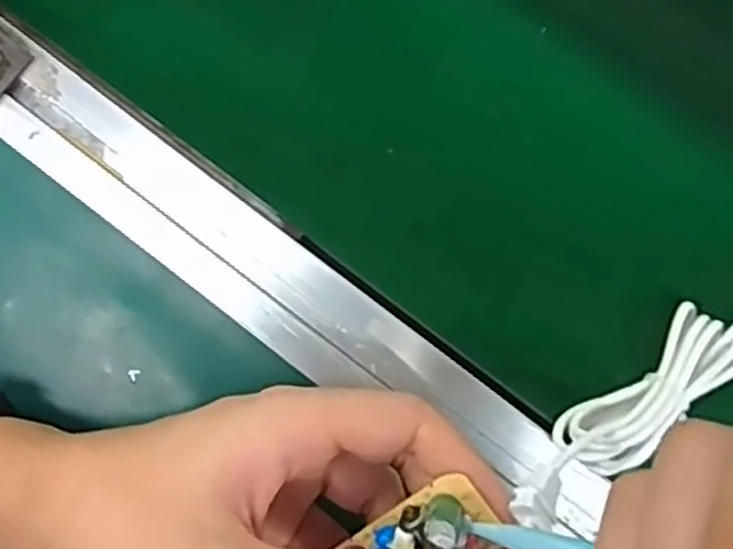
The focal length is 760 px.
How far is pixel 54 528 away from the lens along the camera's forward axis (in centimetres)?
22.6

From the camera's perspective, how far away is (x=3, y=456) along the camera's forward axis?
0.229m

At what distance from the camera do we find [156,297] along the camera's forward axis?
0.292 meters

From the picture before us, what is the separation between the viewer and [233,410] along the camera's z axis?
0.781 ft

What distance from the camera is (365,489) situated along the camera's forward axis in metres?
0.277

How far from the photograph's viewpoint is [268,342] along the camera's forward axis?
0.301 m

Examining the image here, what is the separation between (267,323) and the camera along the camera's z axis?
0.304 meters

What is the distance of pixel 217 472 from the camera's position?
227mm

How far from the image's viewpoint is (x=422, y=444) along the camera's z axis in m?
0.248
